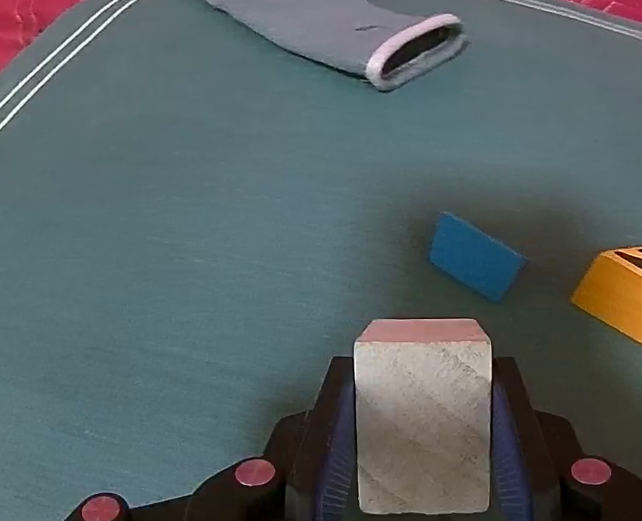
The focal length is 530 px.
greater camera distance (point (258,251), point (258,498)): point (258,251)
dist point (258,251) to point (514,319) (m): 0.093
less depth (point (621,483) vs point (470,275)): point (621,483)
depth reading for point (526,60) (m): 0.297
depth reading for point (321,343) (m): 0.165
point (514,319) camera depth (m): 0.173
